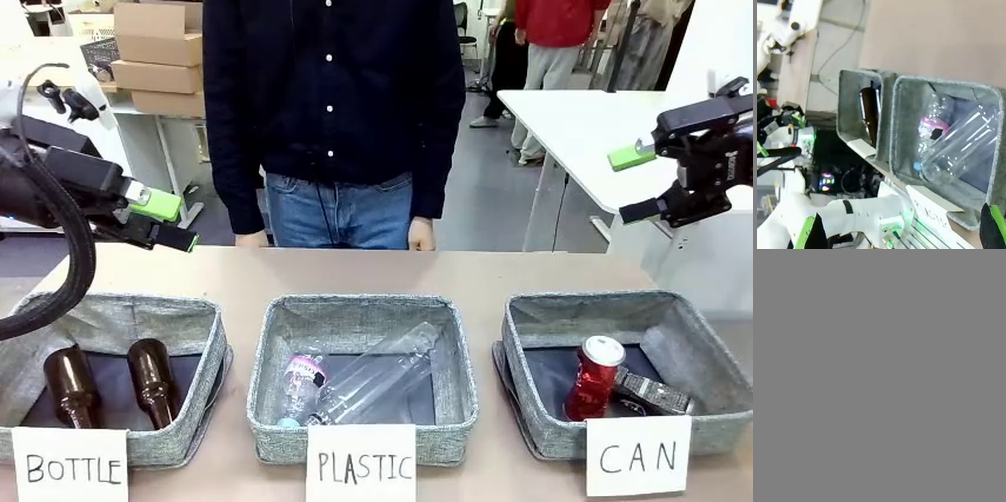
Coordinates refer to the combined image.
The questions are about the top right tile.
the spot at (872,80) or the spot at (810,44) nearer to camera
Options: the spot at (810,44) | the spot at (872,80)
the spot at (872,80)
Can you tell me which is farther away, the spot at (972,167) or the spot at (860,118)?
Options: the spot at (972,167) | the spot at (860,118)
the spot at (860,118)
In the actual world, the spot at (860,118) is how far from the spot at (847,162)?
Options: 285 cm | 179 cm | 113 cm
113 cm
